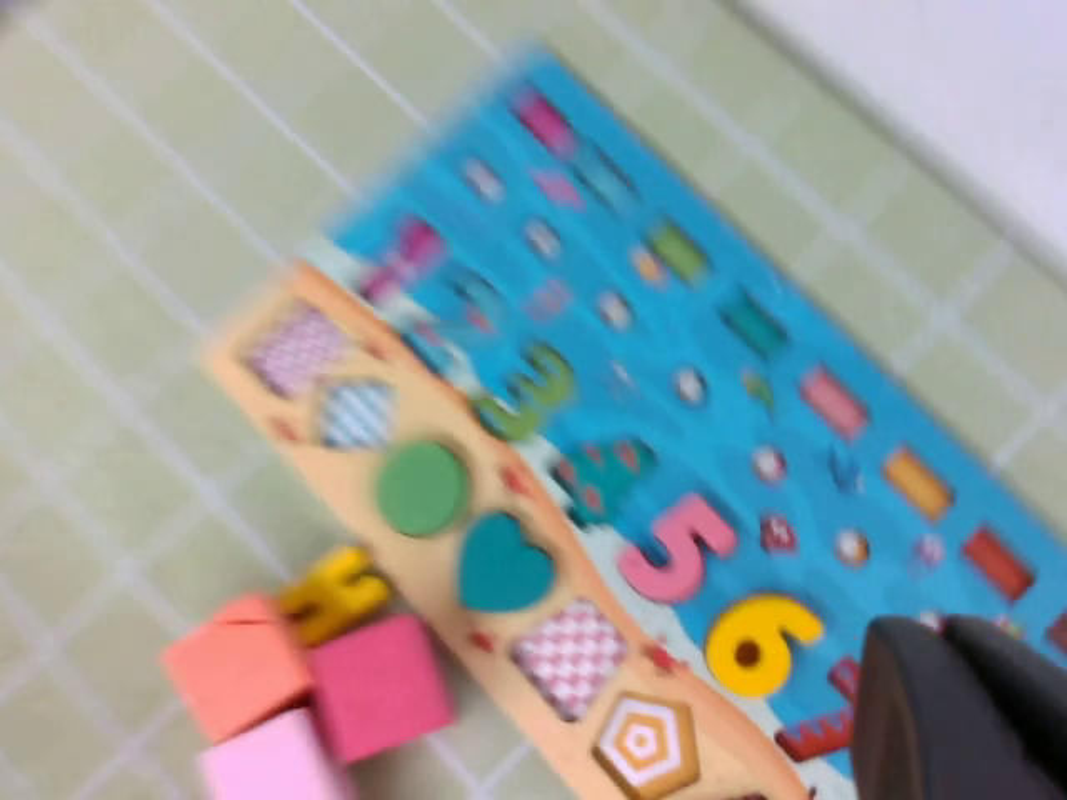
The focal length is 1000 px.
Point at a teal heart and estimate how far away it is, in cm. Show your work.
Location: (505, 574)
Edges: (506, 514), (506, 610)
Apparent size = 610 - 514 = 96 px
Actual size ~ 3.5 cm
Distance from the camera = focal length * actual size / apparent size = 1000 * 3.5 / 96 = 36.5 cm
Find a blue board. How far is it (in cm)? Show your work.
Location: (539, 229)
Edges: (617, 528), (825, 313)
Apparent size = sqrt((825 - 617)**2 + (528 - 313)**2) = 299 px
Actual size ~ 11.4 cm
Distance from the camera = focal length * actual size / apparent size = 1000 * 11.4 / 299 = 38.1 cm
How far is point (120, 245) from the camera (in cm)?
40.1
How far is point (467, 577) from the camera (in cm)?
36.5
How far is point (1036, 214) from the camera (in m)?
0.374
